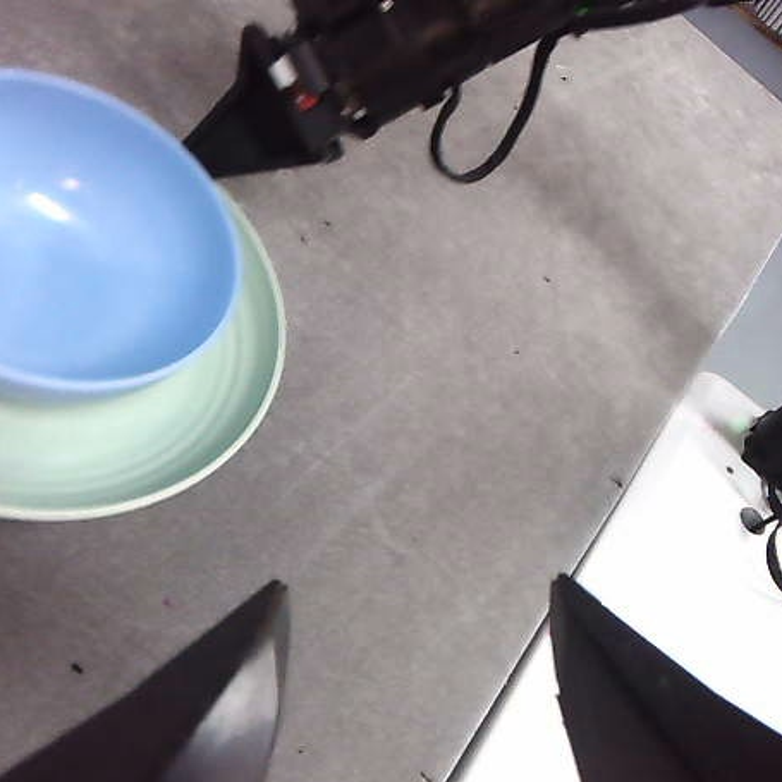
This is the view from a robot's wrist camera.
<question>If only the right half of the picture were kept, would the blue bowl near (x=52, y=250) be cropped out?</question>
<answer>Yes</answer>
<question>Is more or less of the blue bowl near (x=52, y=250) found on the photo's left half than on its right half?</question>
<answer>More</answer>
